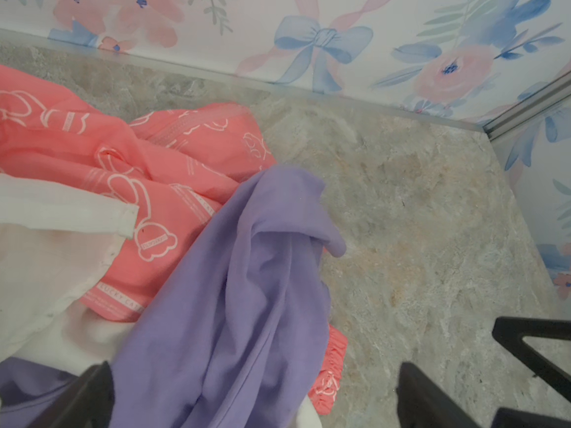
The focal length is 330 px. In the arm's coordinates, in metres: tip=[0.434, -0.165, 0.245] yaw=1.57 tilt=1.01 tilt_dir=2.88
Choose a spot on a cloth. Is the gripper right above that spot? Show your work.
Cloth: pixel (237, 287)
Where the gripper would land: (161, 383)
Offset right in the picture ≈ 0.040 m
Offset up in the picture ≈ 0.053 m
Picture right, in the arm's axes = (cos(yaw), sin(yaw)) = (cos(1.57), sin(1.57)) = (0.001, 1.000)
Picture up, in the arm's axes = (-sin(yaw), cos(yaw)) = (-1.000, 0.001)
Move = offset right × picture right + offset up × picture up = 0.040 × (0.001, 1.000) + 0.053 × (-1.000, 0.001) = (-0.053, 0.040) m
Target = tip + move = (0.434, -0.165) + (-0.053, 0.040) = (0.381, -0.125) m
Distance to move = √((-0.053)² + 0.040²) = 0.066 m
Lined up (within 0.02 m)? 0.066 ≥ 0.02, so no
